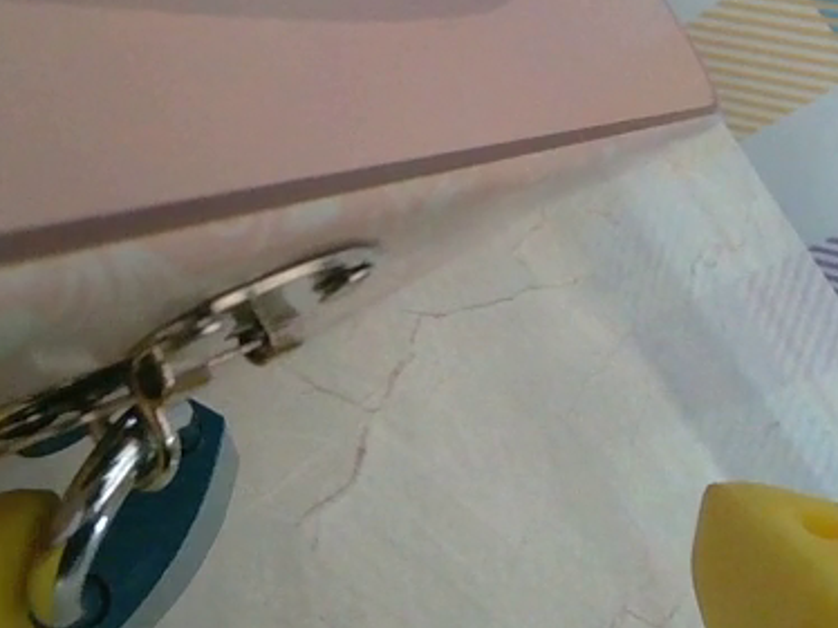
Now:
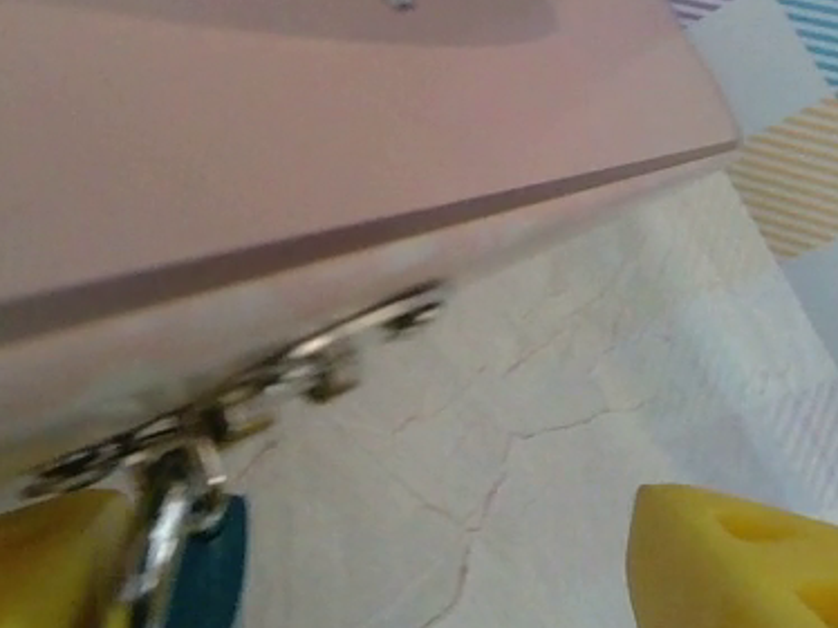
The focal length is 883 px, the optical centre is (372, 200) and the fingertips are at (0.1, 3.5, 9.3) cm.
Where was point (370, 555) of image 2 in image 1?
[248, 439]
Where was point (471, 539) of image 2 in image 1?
[370, 419]
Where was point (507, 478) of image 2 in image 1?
[414, 358]
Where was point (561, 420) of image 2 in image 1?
[480, 298]
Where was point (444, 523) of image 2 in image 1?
[338, 405]
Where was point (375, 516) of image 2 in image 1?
[255, 402]
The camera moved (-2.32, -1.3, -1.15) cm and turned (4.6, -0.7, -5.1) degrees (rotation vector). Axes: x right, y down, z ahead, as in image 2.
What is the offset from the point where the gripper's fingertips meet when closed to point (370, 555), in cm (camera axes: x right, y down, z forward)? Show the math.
Same point in image 1: (248, 439)
Lens distortion: small
Without the rotation = (248, 439) rotated by (-4.6, 0.7, 5.1) degrees = (232, 504)
Parallax in x = 232 - 370 = -138 px
Pixels from centre = 232 - 372 = -140 px
Depth = (focal length * move right - pixels from centre * move ahead) / parallax = (883 * (-2.32) - (-140) * (-1.15)) / (-138) = (-2048.56 - 161) / (-138) = -2209.56 / (-138) = 16.0 cm
Right of the camera = (x - centre x) * depth / focal length = (370 - 372) * 16.0 / 883 = 0.0 cm
Down from the camera = (y - centre y) * depth / focal length = (555 - 200) * 16.0 / 883 = 6.4 cm
From the fingertips = (right, down, depth) - fingertips = (0.0, 6.4, 16.0) - (0.1, 3.5, 9.3) = (-0.1, 2.9, 6.7) cm
Between the fingers? no
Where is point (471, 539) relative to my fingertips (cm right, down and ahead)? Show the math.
Same point in image 1: (370, 419)
Lens distortion: small
Without the rotation = (370, 419) rotated by (-4.6, 0.7, 5.1) degrees = (358, 495)
Parallax in x = 358 - 471 = -113 px
Pixels from centre = 358 - 372 = -14 px
Depth = (focal length * move right - pixels from centre * move ahead) / parallax = (883 * (-2.32) - (-14) * (-1.15)) / (-113) = (-2048.56 - 16.1) / (-113) = -2064.66 / (-113) = 18.3 cm
Right of the camera = (x - centre x) * depth / focal length = (471 - 372) * 18.3 / 883 = 2.1 cm
Down from the camera = (y - centre y) * depth / focal length = (539 - 200) * 18.3 / 883 = 7.0 cm
From the fingertips = (right, down, depth) - fingertips = (2.1, 7.0, 18.3) - (0.1, 3.5, 9.3) = (2.0, 3.5, 9.0) cm
Between the fingers? no
